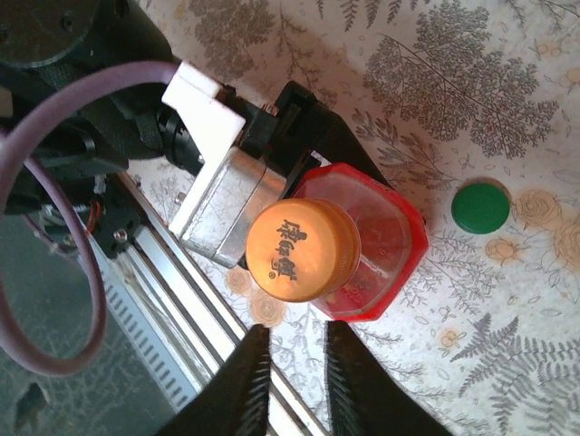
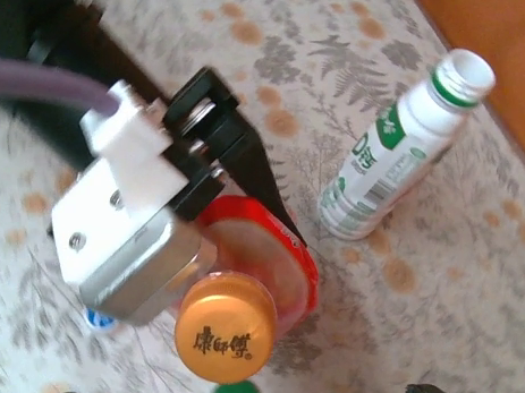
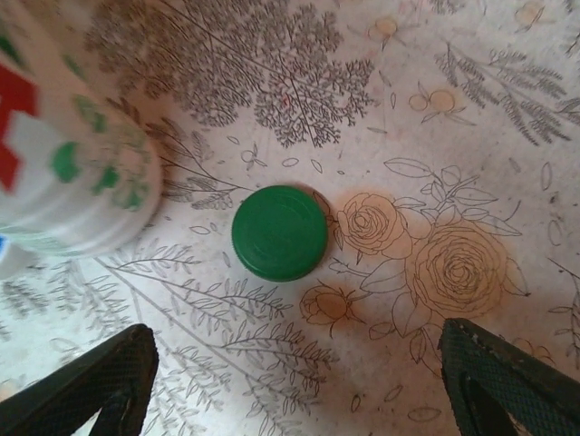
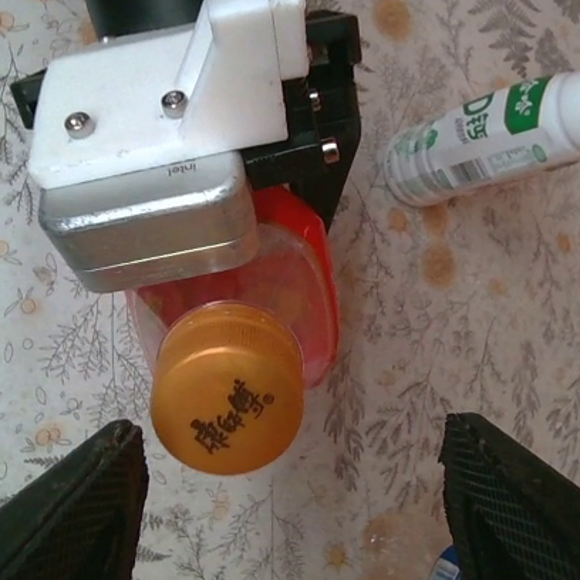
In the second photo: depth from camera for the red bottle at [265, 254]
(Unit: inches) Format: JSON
{"value_in": 6.5}
